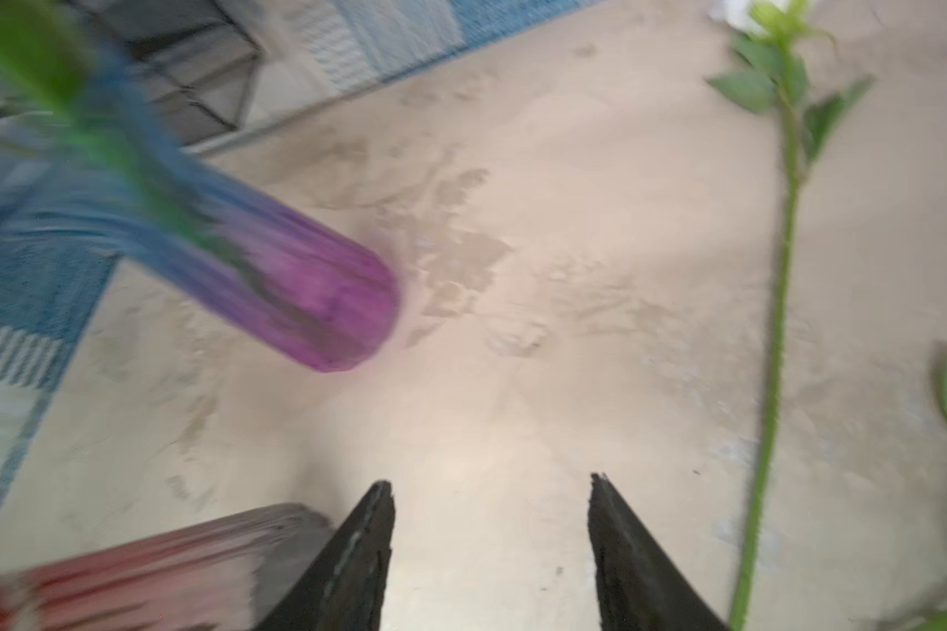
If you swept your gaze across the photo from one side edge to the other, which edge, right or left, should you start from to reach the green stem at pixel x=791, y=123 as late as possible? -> left
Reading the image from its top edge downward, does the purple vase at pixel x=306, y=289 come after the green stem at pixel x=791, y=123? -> yes
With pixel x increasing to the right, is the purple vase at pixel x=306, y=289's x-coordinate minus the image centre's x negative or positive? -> negative
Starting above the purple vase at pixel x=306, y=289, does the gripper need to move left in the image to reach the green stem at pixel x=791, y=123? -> no
